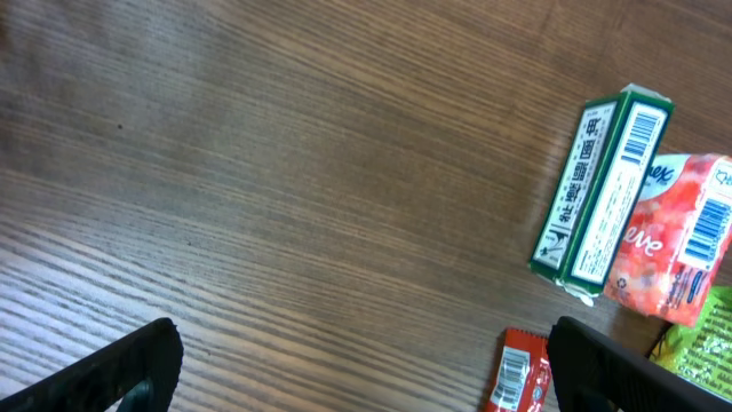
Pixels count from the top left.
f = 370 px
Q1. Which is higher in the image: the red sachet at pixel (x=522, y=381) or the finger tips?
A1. the finger tips

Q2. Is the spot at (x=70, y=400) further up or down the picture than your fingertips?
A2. down

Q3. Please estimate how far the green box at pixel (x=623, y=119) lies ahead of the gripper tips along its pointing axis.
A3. 0.097 m

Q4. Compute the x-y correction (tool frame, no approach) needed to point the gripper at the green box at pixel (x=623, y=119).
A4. 0.117 m right, then 0.034 m up

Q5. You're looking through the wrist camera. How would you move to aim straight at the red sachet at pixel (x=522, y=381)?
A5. 0.087 m right, then 0.104 m down

